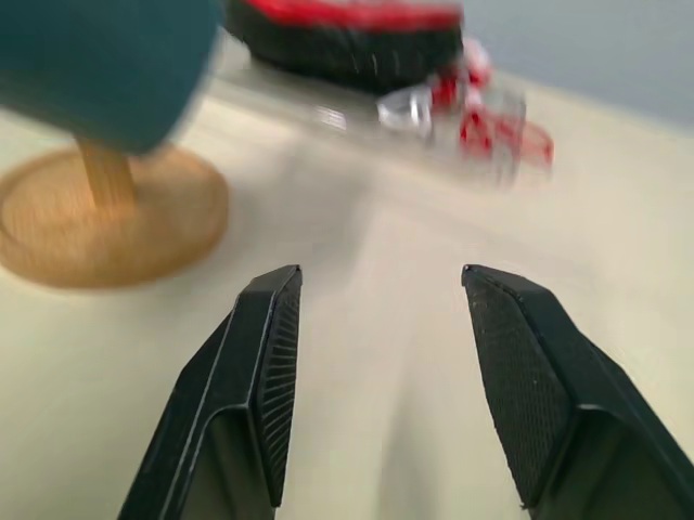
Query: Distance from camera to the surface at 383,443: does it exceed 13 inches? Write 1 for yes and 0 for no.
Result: 0
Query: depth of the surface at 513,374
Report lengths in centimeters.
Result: 7.3 centimeters
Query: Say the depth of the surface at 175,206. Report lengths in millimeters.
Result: 252 millimeters
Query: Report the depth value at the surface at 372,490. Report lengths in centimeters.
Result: 15.7 centimeters
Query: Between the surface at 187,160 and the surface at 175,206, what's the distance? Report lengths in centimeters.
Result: 5.1 centimeters
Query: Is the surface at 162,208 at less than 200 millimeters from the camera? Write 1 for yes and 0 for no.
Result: 0
